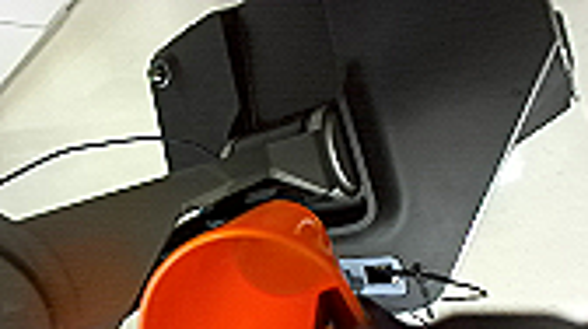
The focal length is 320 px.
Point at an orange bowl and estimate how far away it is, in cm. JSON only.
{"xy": [246, 285], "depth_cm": 16.2}
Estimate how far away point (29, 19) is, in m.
1.091
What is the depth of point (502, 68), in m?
0.350
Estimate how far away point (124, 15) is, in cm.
105.3
